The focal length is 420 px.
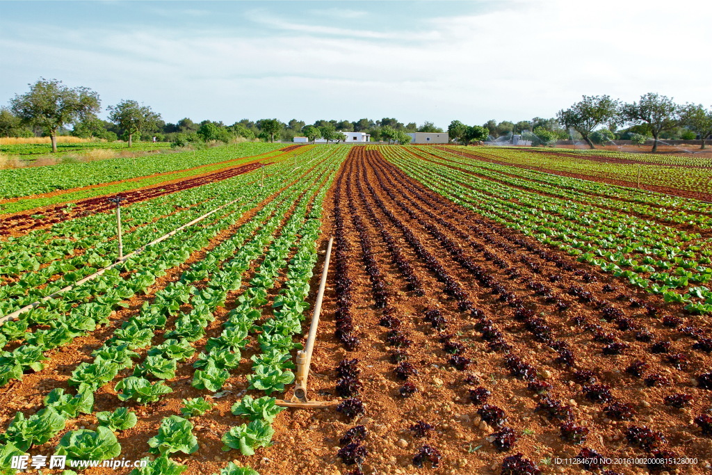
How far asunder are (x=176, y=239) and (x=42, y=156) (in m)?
45.2

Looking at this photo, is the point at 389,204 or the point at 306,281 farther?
the point at 389,204

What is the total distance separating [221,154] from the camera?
61656 millimetres

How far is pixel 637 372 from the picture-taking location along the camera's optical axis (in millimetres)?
6027

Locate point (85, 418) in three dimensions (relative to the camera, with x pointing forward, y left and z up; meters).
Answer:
(5.00, 3.21, -2.14)

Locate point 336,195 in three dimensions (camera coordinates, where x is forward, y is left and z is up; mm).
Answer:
(24688, 1158, 2479)

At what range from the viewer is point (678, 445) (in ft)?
15.5

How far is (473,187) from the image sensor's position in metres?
27.8

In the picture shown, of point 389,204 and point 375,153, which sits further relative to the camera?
point 375,153

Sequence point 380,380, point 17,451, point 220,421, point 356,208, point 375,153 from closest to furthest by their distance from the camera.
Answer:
1. point 17,451
2. point 220,421
3. point 380,380
4. point 356,208
5. point 375,153

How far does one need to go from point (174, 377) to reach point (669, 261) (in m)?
12.4

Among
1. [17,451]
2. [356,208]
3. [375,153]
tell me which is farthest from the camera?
[375,153]

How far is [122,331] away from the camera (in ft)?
21.4

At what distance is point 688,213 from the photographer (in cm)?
1869

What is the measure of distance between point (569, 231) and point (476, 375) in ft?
34.3

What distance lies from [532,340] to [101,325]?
24.2ft

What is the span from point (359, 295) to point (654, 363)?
208 inches

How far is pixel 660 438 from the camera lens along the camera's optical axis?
472cm

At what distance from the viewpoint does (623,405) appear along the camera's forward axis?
5.28 meters

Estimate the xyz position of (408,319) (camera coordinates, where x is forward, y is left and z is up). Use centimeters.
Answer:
(798, -99, -155)

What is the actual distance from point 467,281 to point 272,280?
4.58 m

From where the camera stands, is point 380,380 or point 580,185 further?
point 580,185

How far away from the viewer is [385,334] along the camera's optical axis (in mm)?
7379
